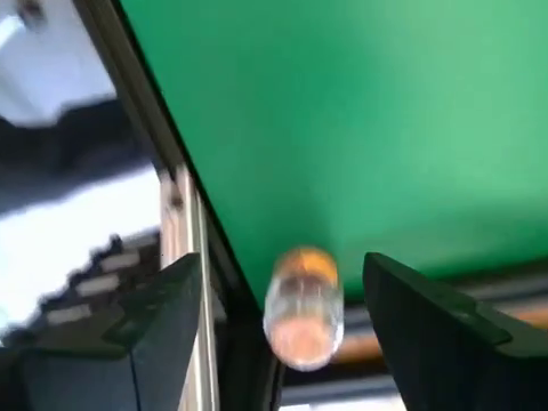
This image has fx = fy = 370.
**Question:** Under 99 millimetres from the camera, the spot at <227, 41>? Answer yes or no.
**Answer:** No

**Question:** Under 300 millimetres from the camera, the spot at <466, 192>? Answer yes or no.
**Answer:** Yes

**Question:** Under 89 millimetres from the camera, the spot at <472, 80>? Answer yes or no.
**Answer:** No

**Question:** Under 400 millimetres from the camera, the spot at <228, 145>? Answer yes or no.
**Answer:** Yes

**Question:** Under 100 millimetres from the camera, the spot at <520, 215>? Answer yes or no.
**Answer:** No

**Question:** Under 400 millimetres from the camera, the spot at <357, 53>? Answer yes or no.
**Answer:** Yes

